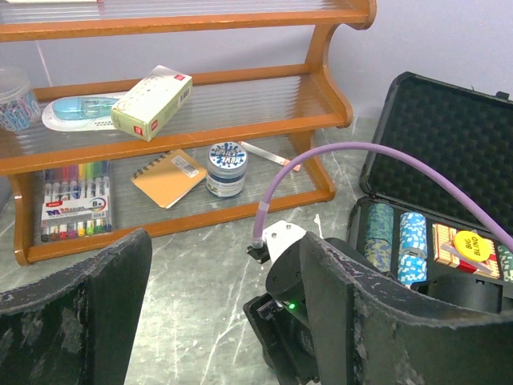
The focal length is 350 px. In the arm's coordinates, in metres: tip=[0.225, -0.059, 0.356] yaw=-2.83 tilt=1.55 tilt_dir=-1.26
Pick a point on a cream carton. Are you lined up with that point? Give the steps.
Cream carton: pixel (147, 107)
Going straight down, the gripper lands at: (203, 349)
Error right in the image ≈ -0.092 m
Error up in the image ≈ 0.270 m
Image right, in the arm's axes = (cos(yaw), sin(yaw)) = (cos(-2.83), sin(-2.83)) = (-0.952, -0.307)
Image up, in the arm's axes = (-sin(yaw), cos(yaw)) = (0.307, -0.952)
Move = error right × image right + error up × image up = -0.092 × (-0.952, -0.307) + 0.270 × (0.307, -0.952) = (0.170, -0.229) m
Goal = tip + move = (0.225, -0.059) + (0.170, -0.229) = (0.395, -0.288) m
Distance to move = √(0.170² + (-0.229)²) = 0.285 m
Lined up (within 0.02 m)? 0.285 ≥ 0.02, so no
